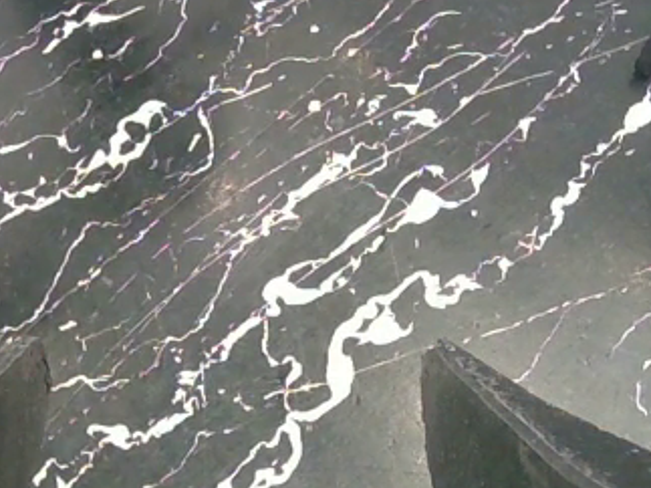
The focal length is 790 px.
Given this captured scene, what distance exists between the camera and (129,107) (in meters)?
0.426

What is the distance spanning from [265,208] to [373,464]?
0.132m

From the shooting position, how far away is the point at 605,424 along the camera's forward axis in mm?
325

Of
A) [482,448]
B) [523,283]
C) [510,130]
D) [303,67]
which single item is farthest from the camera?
[303,67]

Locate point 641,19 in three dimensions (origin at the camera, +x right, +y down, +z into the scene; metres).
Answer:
(0.151, -0.108, 0.398)

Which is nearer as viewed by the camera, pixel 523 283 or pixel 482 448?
pixel 482 448

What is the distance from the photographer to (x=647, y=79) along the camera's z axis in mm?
384

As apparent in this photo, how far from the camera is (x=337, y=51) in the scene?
1.373 feet

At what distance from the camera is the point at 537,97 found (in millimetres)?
389

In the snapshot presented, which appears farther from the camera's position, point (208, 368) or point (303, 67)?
point (303, 67)

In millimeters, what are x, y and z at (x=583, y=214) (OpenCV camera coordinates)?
(112, -13, 362)

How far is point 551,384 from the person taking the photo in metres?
0.334

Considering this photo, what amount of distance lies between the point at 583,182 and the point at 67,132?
0.874 feet

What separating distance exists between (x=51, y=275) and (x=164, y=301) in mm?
65

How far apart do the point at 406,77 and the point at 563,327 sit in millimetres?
147

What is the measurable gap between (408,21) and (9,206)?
0.234 meters

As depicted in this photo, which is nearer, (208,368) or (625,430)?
(625,430)

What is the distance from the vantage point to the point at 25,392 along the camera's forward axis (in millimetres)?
130

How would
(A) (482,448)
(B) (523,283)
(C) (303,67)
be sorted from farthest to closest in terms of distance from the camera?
1. (C) (303,67)
2. (B) (523,283)
3. (A) (482,448)

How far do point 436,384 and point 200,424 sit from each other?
9.03 inches

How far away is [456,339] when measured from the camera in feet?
1.141

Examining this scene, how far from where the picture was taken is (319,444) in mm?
338

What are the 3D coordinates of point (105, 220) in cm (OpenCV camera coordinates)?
(-11.4, -1.2, 40.0)
